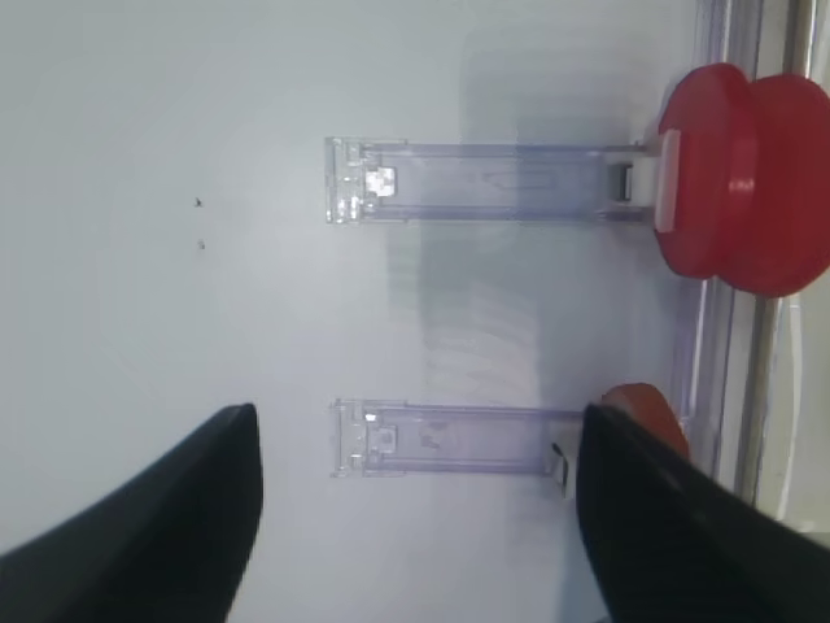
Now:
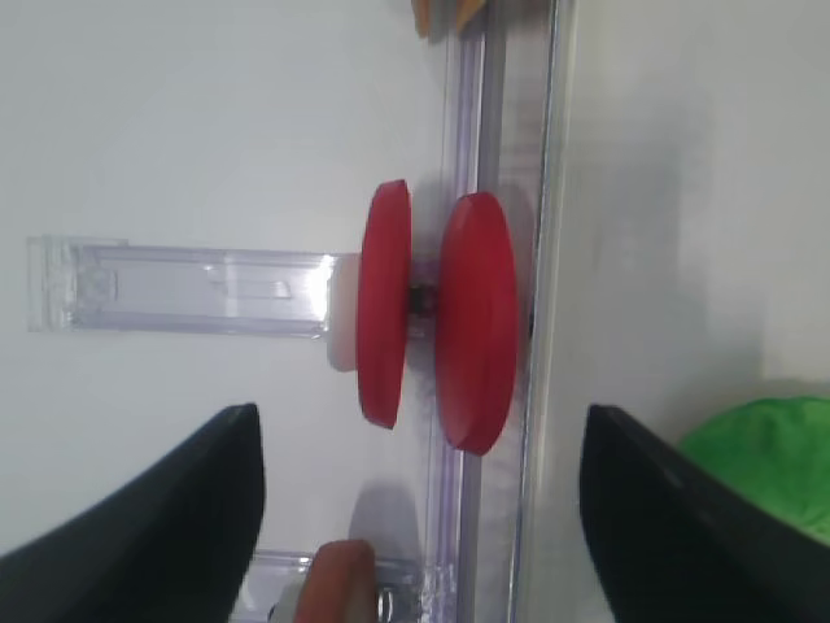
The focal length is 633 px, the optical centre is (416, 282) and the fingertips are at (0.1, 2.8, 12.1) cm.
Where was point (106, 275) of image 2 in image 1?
[388, 172]
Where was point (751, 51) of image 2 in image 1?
out of view
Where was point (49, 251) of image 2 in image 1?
[342, 150]
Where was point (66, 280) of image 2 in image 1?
[356, 177]
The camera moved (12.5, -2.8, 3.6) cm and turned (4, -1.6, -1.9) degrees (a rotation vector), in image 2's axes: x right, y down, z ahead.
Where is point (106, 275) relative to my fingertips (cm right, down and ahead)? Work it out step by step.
Match in image 1: (388, 172)
Lens distortion: small
Without the rotation = (388, 172) rotated by (-4, 1.6, 1.9) degrees = (409, 217)
Parallax in x = 409 − 106 = 303 px
Pixels from centre = 409 − 416 = -7 px
Depth = (focal length × move right − pixels from centre × move ahead) / parallax = (633 × 12.5 − (-7) × 3.6) / 303 = (7912.5 − (-25.2)) / 303 = 7937.7 / 303 = 26.2 cm
Right of the camera = (x − centre x) × depth / focal length = (106 − 416) × 26.2 / 633 = -12.8 cm
Down from the camera = (y − centre y) × depth / focal length = (275 − 282) × 26.2 / 633 = -0.3 cm
Offset = (right, down, depth) − fingertips = (-12.8, -0.3, 26.2) − (0.1, 2.8, 12.1) = (-12.9, -3.1, 14.1) cm
Is that point where the fingertips would close? no
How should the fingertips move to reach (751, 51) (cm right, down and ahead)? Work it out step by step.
Match in image 1: out of view, so can't triangulate
Estimated depth ≈ 23.6 cm
Right of the camera ≈ 12.3 cm
Down from the camera ≈ -8.5 cm
Offset = (right, down, depth) − fingertips = (12.3, -8.5, 23.6) − (0.1, 2.8, 12.1) = (12.2, -11.3, 11.5) cm
Is that point where the fingertips would close? no
